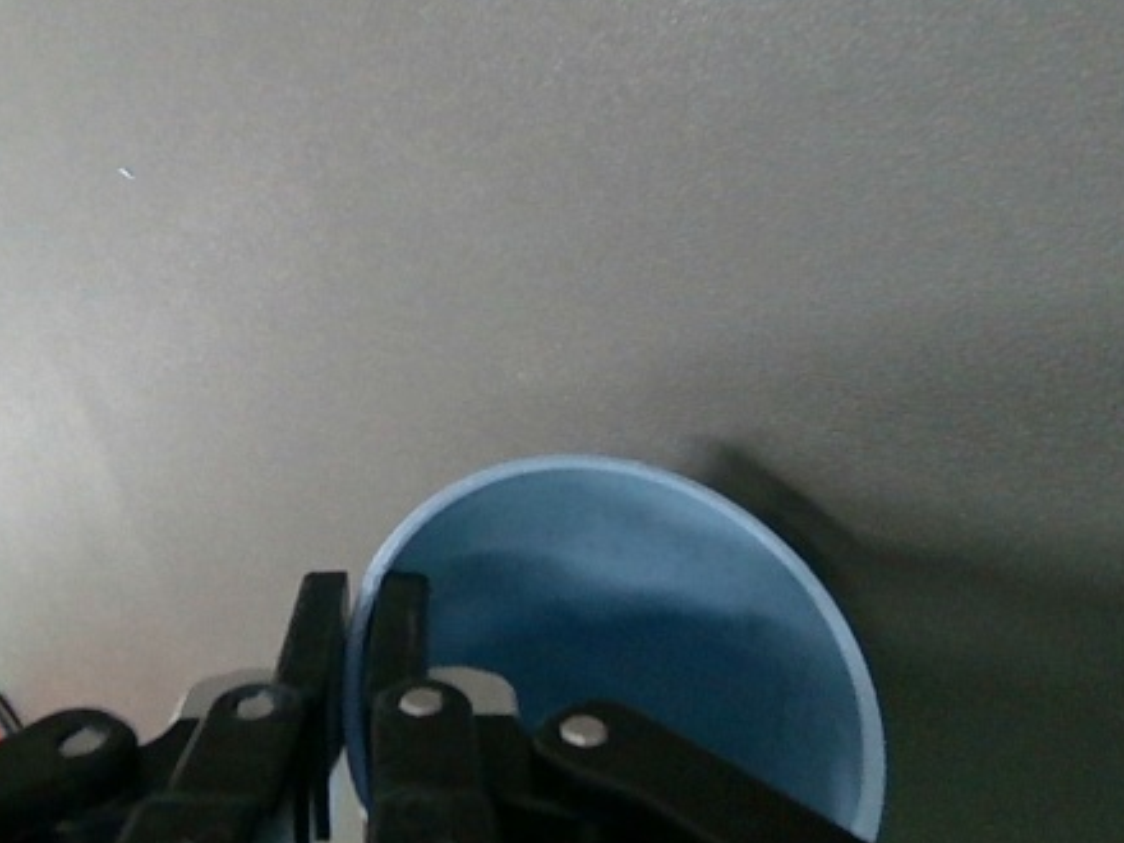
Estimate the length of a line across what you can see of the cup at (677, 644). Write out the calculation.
Physical size ≈ 7.5 cm
Opposite edges: (353, 618), (864, 660)
Size in the image = √((864 - 353)² + (660 - 618)²) = 513 px
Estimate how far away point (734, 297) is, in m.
0.166
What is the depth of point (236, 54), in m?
0.258
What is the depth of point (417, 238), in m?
0.224
